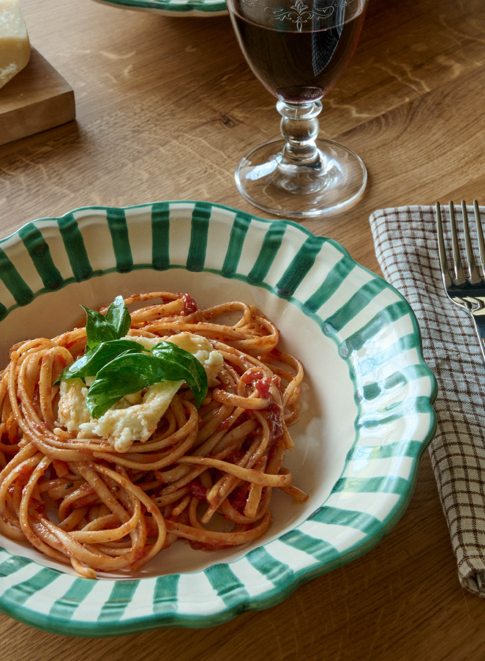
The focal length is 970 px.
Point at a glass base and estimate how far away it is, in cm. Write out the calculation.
Location: (301, 180)
Edges: (236, 180), (366, 179)
Span in pixels = √((366 - 236)² + (180 - 179)²) = 130 px
Physical span ≈ 8.3 cm
Depth = focal length × physical span / span in pixels = 970 × 8.3 / 130 = 61.9 cm
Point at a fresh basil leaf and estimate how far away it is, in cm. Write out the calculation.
Location: (146, 376)
Edges: (88, 389), (200, 363)
Span in pixels = √((200 - 88)² + (389 - 363)²) = 115 px
Physical span ≈ 5.1 cm
Depth = focal length × physical span / span in pixels = 970 × 5.1 / 115 = 43.0 cm
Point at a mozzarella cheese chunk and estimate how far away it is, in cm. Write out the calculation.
Location: (132, 405)
Edges: (71, 431), (220, 354)
Span in pixels = √((220 - 71)² + (431 - 354)²) = 168 px
Physical span ≈ 7.7 cm
Depth = focal length × physical span / span in pixels = 970 × 7.7 / 168 = 44.5 cm
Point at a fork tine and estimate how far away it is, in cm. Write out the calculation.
Location: (442, 249)
Edges: (437, 202), (447, 287)
Span in pixels = √((447 - 437)² + (287 - 202)²) = 86 px
Physical span ≈ 4.7 cm
Depth = focal length × physical span / span in pixels = 970 × 4.7 / 86 = 53.0 cm
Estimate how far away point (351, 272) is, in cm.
47.9
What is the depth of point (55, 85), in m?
0.650
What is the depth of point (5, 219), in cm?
59.5
